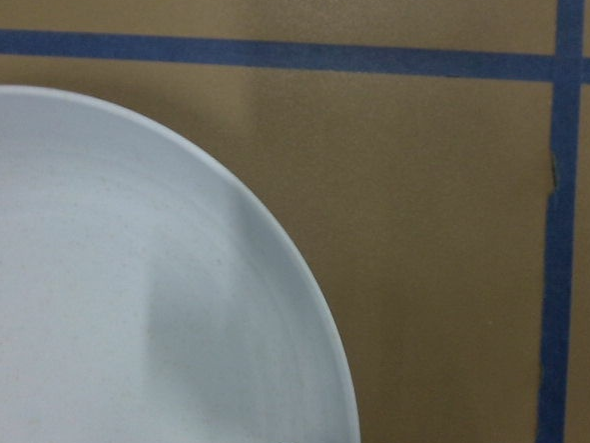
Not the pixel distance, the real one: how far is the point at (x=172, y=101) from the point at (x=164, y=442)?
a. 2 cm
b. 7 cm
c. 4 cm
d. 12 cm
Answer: d
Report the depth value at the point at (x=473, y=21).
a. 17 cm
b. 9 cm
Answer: a
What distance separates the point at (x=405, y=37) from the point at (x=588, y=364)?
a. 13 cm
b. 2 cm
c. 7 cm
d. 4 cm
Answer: a
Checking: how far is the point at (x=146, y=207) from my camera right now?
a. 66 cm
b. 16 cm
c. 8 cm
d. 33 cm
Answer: b
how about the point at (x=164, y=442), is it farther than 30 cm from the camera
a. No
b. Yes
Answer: a
